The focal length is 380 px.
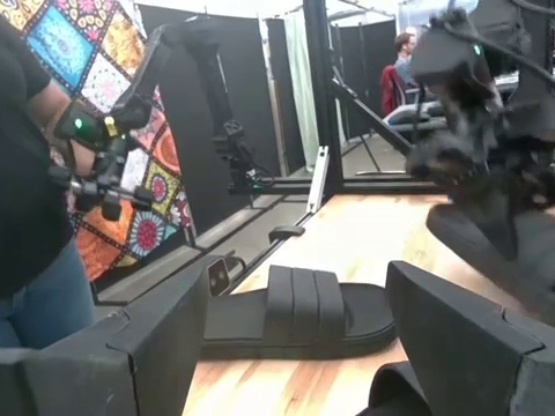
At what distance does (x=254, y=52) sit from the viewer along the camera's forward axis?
329.5cm

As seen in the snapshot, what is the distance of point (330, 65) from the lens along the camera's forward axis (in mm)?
732

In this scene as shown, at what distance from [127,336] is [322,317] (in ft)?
1.04

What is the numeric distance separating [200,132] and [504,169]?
2.70 meters

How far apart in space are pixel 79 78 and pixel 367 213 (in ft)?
6.88

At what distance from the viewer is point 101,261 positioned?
7.452ft

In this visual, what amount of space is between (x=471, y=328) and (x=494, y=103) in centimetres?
38.3

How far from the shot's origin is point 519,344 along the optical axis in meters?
0.06

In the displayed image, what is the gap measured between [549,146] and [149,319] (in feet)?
1.35

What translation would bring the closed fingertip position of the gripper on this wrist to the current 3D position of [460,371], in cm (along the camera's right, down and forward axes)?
(2.9, 1.3, -3.5)

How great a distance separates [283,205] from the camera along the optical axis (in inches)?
139.28

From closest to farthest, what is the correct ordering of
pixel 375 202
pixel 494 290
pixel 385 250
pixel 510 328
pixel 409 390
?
pixel 510 328 < pixel 409 390 < pixel 494 290 < pixel 385 250 < pixel 375 202

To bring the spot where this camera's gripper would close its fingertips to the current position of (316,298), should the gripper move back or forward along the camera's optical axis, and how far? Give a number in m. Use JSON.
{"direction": "forward", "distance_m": 0.267}

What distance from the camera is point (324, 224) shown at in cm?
67.3

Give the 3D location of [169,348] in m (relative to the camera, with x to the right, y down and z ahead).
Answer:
(-0.021, 0.027, 0.072)

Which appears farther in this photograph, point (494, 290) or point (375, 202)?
point (375, 202)

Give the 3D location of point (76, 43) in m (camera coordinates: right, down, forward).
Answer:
(-1.150, -0.945, 2.100)

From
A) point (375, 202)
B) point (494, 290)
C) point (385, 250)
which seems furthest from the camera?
point (375, 202)

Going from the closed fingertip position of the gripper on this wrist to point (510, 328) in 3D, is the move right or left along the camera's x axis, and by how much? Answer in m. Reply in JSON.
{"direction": "right", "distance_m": 0.035}

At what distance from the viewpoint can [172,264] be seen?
2623 mm

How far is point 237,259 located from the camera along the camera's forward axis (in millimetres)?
526

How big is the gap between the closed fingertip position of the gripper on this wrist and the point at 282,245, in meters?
0.51

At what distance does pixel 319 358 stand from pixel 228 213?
2876 mm

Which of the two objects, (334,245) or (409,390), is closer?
(409,390)

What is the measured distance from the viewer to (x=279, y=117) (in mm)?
3460

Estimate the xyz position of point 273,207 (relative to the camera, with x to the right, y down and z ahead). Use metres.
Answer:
(-0.041, -0.006, 3.524)

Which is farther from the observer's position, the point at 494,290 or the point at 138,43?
the point at 138,43
